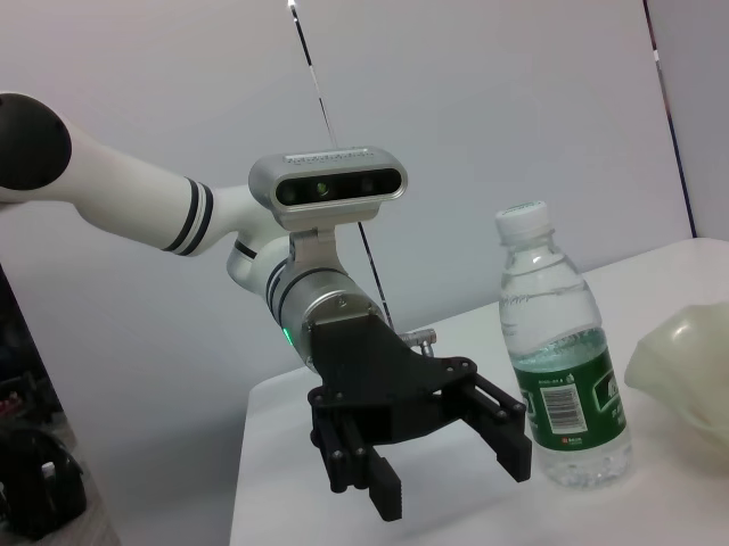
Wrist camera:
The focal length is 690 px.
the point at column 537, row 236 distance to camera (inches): 16.1
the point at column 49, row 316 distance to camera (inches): 31.7
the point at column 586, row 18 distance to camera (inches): 32.5
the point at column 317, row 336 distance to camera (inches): 17.2
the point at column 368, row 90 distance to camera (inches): 32.5
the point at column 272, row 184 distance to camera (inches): 16.2
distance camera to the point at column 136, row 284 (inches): 31.8
